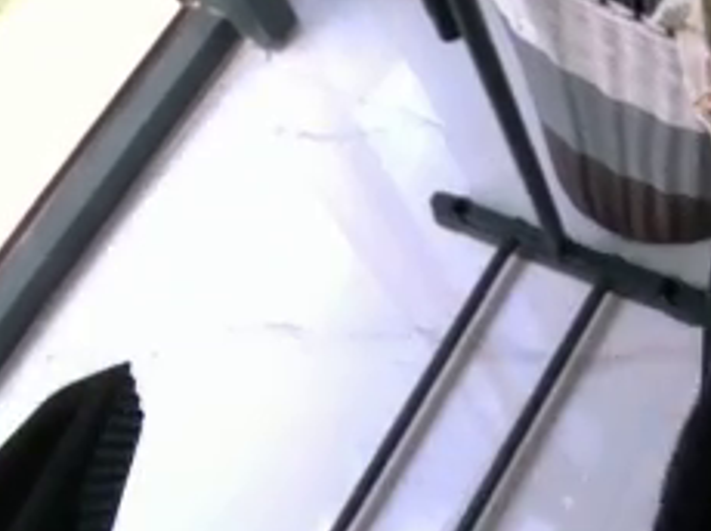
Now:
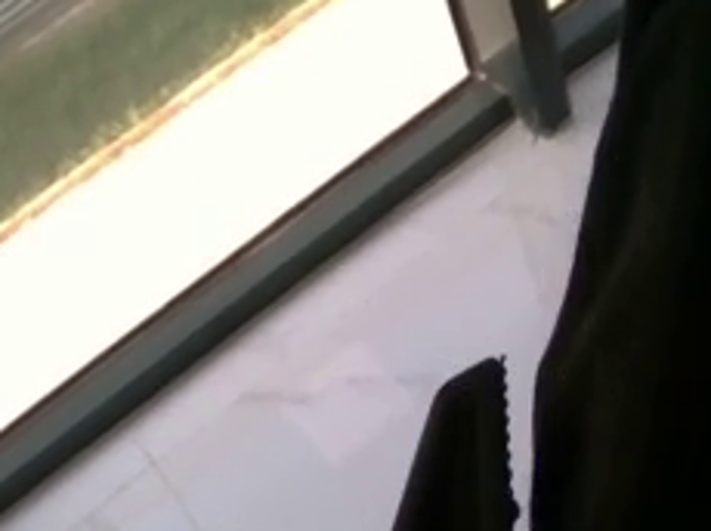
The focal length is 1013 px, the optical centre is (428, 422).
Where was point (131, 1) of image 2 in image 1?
out of view
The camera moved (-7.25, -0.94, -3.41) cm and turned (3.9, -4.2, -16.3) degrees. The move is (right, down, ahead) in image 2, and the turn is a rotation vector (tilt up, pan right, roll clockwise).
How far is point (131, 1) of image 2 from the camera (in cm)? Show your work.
In image 1: out of view, so can't triangulate
Estimated depth ≈ 129.9 cm
